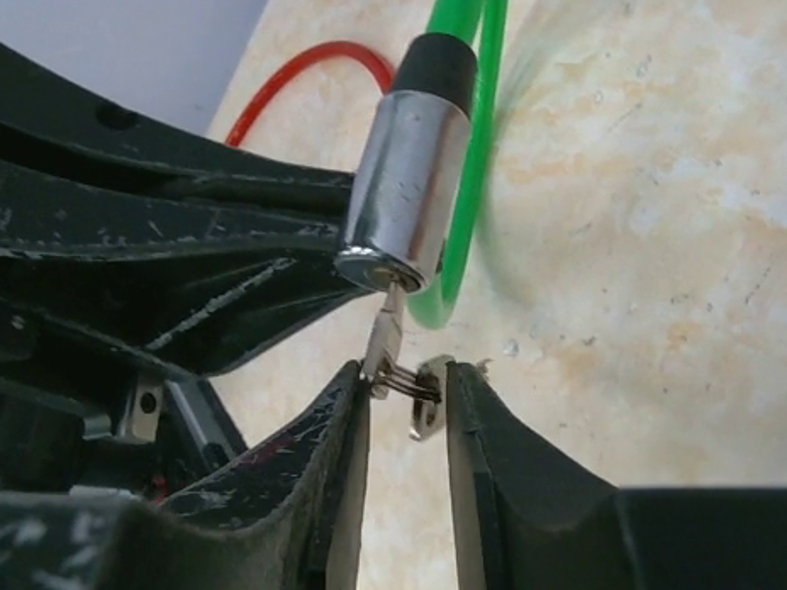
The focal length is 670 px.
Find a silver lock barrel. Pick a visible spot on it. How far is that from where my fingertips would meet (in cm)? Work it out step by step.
Where the fingertips would meet: pixel (412, 373), depth ≈ 14.9 cm
Silver lock barrel: pixel (407, 175), depth ≈ 13.5 cm
Forward = object depth - fingertip depth = 13.5 - 14.9 = -1.4 cm
Right of the fingertips ≈ -0.1 cm
Down from the fingertips ≈ -4.2 cm
Total distance = √(forward² + right² + down²) = √((-1.4)² + (-0.1)² + (-4.2)²) = 4.4 cm
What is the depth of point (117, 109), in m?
0.152
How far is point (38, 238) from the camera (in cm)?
13.1
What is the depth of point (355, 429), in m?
0.114
